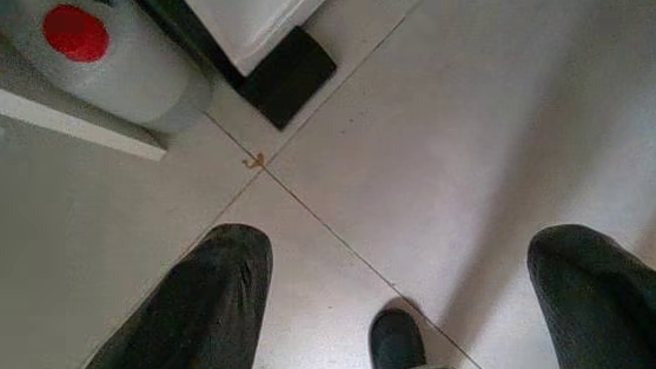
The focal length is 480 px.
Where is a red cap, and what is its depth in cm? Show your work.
Pixel: (75, 31)
Opposite edges: (63, 55), (87, 13)
Span in the image = sqrt((87 - 63)^2 + (55 - 13)^2) = 48 px
True span ≈ 3.6 cm
Distance from the camera = focal length * true span / span in the image = 480 * 3.6 / 48 = 36.0 cm
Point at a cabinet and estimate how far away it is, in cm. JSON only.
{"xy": [285, 74], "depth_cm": 56.9}
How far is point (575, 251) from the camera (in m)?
0.087
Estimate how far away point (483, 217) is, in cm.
62.1
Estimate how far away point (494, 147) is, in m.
0.620
